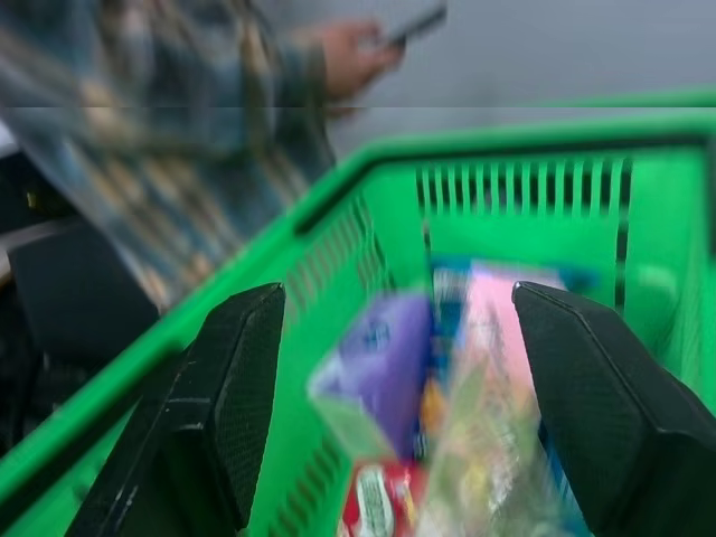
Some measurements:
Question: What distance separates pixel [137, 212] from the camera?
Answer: Close to 53.3 centimetres.

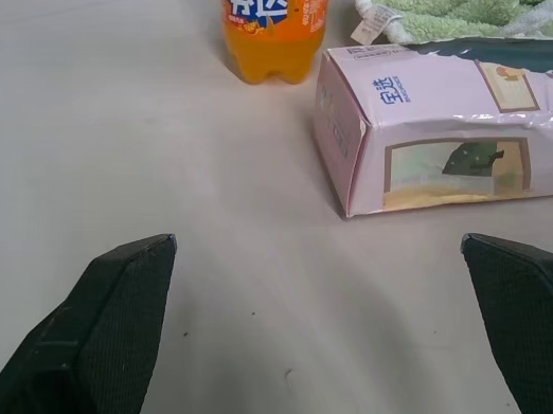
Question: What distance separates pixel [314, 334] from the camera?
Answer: Close to 14.3 centimetres.

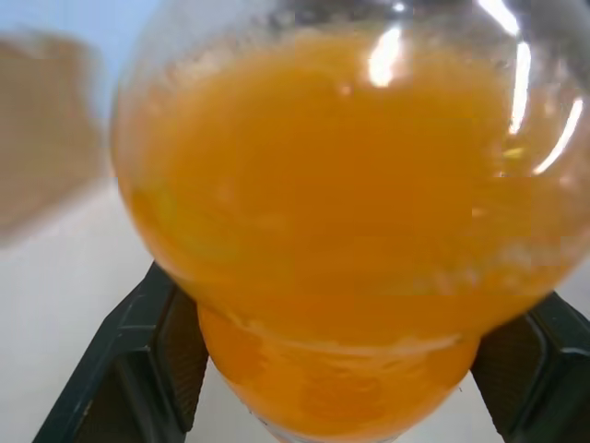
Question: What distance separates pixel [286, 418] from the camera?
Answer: Close to 6.7 centimetres.

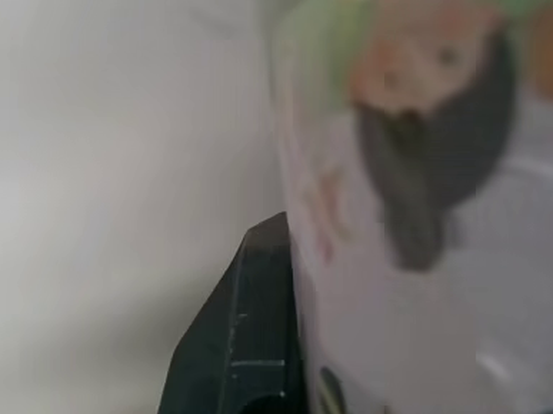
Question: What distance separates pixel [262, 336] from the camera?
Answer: Close to 6.5 centimetres.

